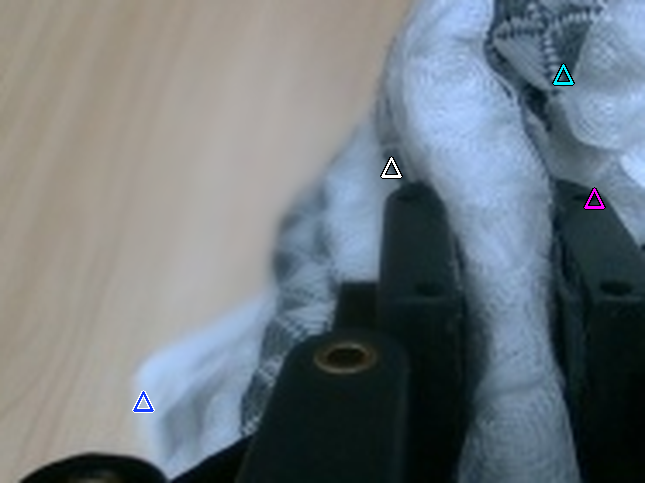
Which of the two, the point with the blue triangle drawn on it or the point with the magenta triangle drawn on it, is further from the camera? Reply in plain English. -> Of the two, the point with the blue triangle drawn on it and the point with the magenta triangle drawn on it, the farther is the point with the blue triangle drawn on it.
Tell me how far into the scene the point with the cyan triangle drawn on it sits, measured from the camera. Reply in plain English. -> The camera's distance to the point with the cyan triangle drawn on it comes out to 12.0 cm.
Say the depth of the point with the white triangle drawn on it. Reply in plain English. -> Measured from the camera, the point with the white triangle drawn on it is 12.7 cm away.
